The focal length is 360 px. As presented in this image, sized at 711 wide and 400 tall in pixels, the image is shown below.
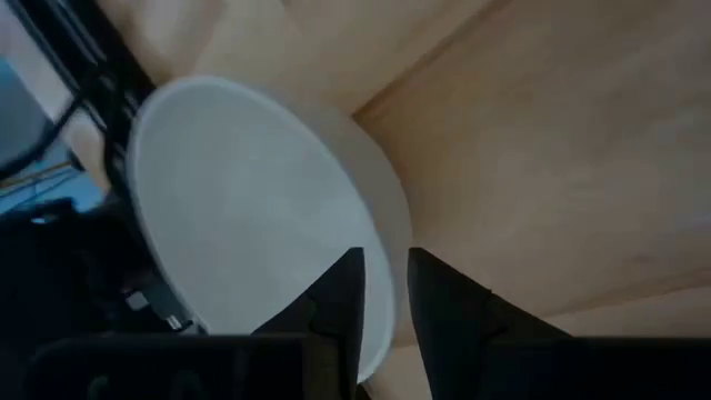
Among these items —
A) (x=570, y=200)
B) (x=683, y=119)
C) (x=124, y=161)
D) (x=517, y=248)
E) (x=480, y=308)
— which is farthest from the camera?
(x=124, y=161)

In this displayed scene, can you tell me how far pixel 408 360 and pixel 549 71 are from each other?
192mm

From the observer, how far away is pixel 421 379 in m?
0.24

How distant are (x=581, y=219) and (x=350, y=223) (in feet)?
0.37

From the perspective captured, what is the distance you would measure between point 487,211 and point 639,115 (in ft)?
0.23

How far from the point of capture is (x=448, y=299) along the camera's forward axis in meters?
0.07

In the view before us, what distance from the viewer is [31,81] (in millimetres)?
329

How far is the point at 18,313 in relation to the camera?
154mm

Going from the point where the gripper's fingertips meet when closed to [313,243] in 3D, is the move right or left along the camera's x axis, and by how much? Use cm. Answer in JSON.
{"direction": "left", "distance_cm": 3.7}

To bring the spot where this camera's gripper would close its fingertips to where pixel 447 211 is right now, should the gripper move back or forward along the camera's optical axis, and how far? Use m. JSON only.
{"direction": "forward", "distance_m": 0.073}

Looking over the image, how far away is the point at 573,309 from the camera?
17.1cm

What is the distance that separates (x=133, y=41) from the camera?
9.70 inches

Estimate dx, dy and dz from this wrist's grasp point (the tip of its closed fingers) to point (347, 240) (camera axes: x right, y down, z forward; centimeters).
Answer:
(-1.7, 0.2, 10.1)

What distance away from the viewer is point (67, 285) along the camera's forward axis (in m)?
0.19

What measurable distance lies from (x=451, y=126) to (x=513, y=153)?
0.098 feet

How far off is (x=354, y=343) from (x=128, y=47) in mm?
276

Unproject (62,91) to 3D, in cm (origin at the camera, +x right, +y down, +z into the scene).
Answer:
(-25.7, -9.7, 30.9)

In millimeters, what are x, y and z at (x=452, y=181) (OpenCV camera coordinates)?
(46, -11, 175)

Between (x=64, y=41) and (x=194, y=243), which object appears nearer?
(x=194, y=243)

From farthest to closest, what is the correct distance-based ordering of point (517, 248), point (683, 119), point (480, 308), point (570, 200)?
point (517, 248) > point (570, 200) > point (683, 119) > point (480, 308)

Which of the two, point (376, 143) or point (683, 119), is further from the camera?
point (376, 143)

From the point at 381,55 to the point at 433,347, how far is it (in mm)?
133

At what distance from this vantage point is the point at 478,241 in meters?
0.18

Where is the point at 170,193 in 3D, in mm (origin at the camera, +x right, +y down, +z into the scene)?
(-100, -5, 191)

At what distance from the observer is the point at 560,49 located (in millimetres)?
133

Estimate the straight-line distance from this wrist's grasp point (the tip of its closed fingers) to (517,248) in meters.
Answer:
0.09

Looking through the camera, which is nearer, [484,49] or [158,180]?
[484,49]
